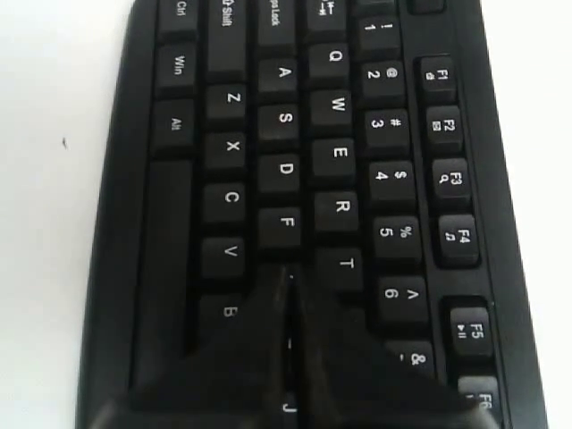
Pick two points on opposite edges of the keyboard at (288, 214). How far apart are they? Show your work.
Real size: about 14.3 cm
Opposite edges: (97, 214), (512, 214)
Size in pixels = 512 - 97 = 415 px
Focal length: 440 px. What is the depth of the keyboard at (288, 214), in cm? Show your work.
Distance = focal length * real size / size in pixels = 440 * 14.3 / 415 = 15.2 cm
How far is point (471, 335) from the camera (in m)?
0.131
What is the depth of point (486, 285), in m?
0.138
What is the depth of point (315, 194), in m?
0.148
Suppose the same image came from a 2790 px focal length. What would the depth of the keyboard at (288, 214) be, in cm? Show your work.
Distance = focal length * real size / size in pixels = 2790 * 14.3 / 415 = 96.1 cm
